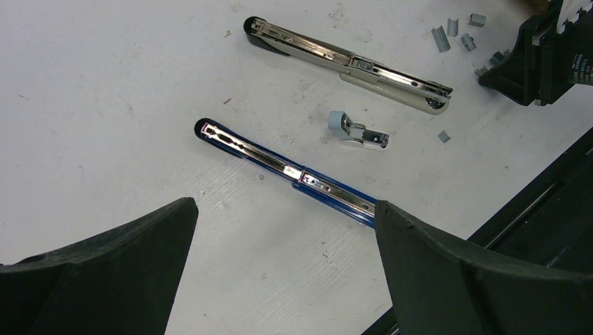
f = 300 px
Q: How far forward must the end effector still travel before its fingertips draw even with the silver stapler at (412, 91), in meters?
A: Roughly 0.25 m
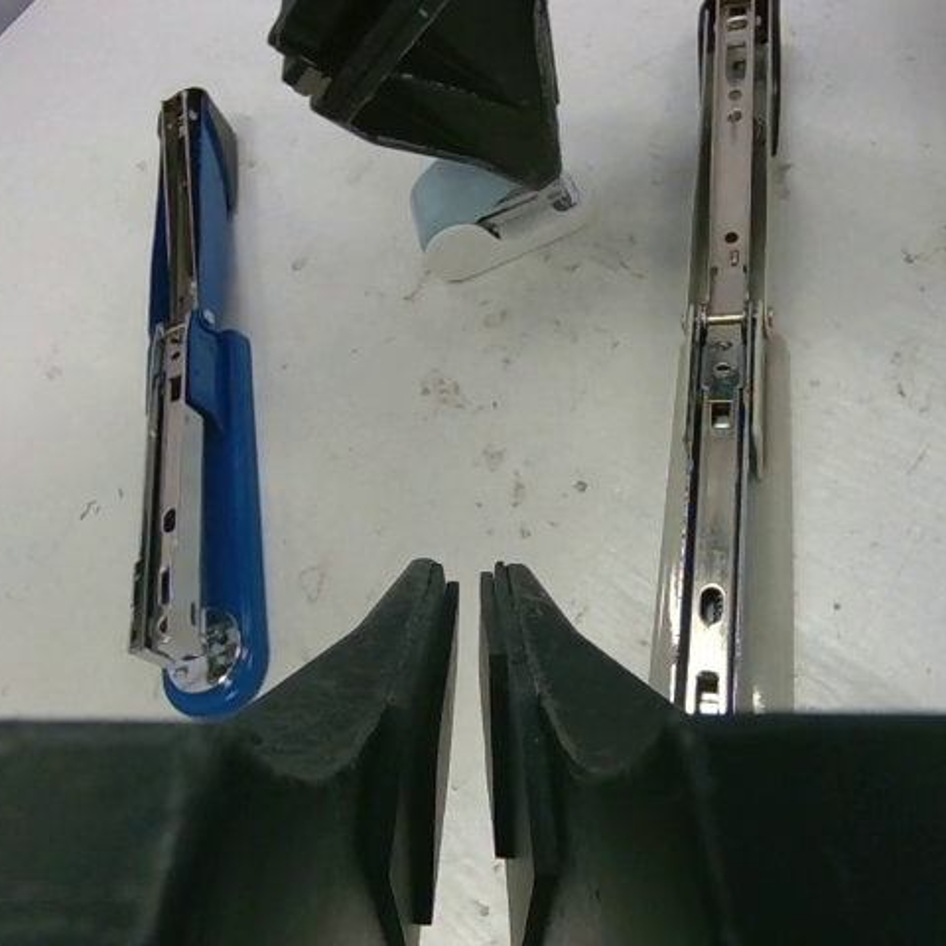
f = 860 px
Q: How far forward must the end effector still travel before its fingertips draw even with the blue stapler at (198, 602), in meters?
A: Roughly 0.06 m
